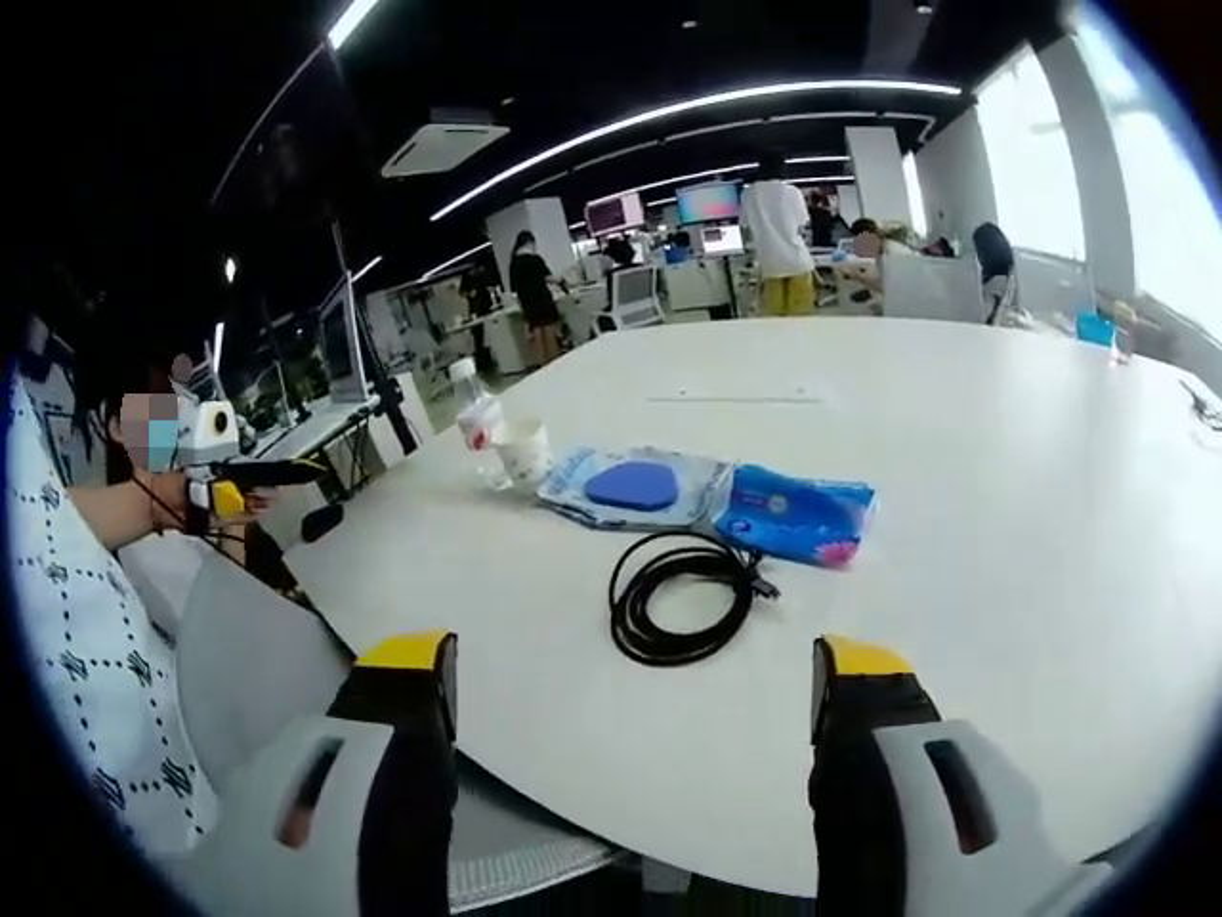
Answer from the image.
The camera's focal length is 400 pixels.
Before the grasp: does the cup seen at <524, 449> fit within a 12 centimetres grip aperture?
Yep
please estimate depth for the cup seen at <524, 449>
Looks like 17.8 inches.
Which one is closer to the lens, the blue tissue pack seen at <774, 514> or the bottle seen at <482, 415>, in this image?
The blue tissue pack is closest.
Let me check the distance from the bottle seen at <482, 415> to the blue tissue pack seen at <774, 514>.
The distance is about 14.0 inches.
